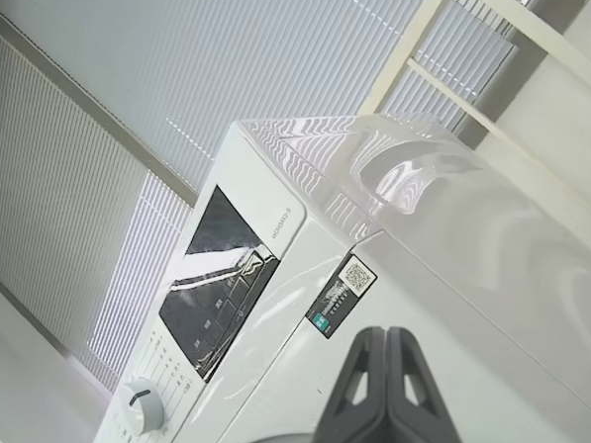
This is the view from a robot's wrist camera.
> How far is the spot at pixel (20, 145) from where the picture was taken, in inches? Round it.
Somewhere near 78 in.
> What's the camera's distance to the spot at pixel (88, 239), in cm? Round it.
Roughly 195 cm from the viewpoint.
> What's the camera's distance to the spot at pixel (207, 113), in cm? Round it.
151 cm, roughly.
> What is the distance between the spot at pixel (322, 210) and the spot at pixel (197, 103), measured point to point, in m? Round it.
Best guess: 1.27 m.
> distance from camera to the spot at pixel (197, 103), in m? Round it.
Close to 1.52 m.
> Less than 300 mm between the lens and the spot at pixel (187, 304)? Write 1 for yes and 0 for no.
0
